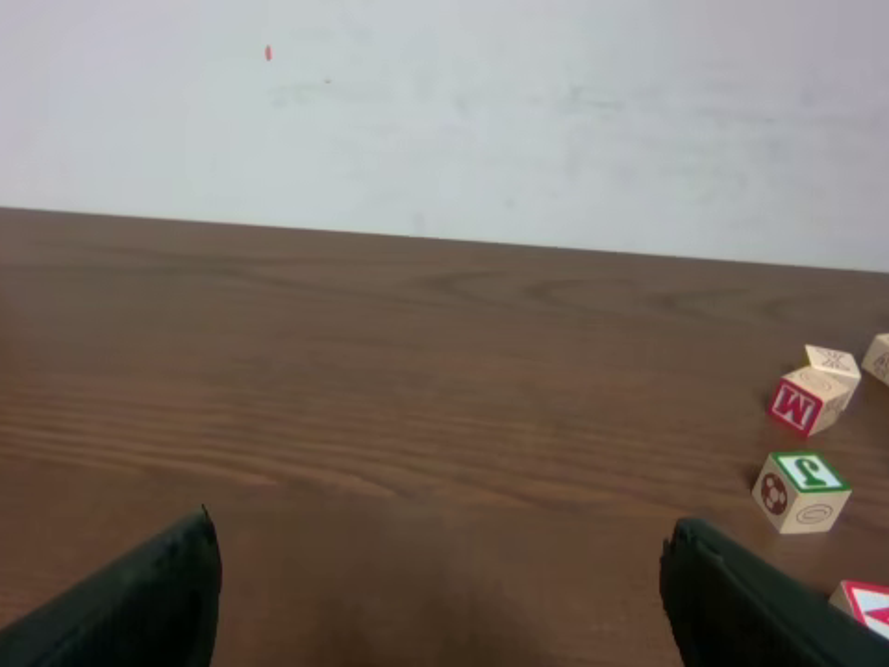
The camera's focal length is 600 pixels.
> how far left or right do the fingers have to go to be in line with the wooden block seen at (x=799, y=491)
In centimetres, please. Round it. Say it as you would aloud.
right by eighteen centimetres
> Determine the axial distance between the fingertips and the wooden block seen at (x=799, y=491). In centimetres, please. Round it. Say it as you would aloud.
sixteen centimetres
